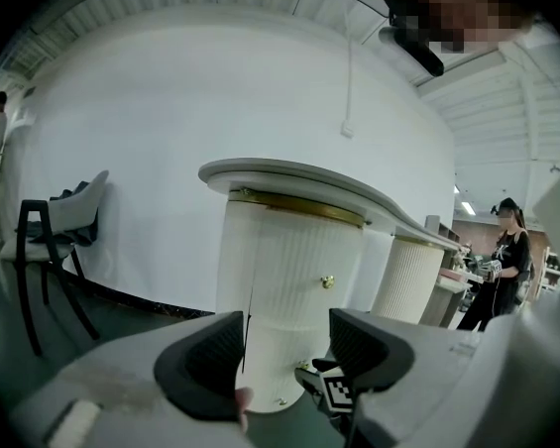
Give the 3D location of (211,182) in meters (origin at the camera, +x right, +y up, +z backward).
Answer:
(-0.123, 0.075, -0.254)

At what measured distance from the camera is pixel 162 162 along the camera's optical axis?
61.4 cm

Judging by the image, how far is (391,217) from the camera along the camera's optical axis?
231mm

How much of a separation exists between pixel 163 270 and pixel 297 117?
43.49 inches

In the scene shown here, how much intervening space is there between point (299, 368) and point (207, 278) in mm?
615

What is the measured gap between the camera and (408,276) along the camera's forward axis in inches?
21.45

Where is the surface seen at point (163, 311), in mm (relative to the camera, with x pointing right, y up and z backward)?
(-684, -498, -655)

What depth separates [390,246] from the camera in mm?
1023

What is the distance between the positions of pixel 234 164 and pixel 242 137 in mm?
643

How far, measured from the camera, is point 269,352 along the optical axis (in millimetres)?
258

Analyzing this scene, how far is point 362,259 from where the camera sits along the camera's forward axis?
3.151 ft

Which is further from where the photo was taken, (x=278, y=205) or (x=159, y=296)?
(x=159, y=296)

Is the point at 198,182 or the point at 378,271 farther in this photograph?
the point at 378,271

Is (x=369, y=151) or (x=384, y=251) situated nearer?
(x=369, y=151)

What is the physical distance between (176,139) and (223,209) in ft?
1.459

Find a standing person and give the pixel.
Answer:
[505,263]

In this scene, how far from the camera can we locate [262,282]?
256 millimetres

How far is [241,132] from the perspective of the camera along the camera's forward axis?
69.0 cm
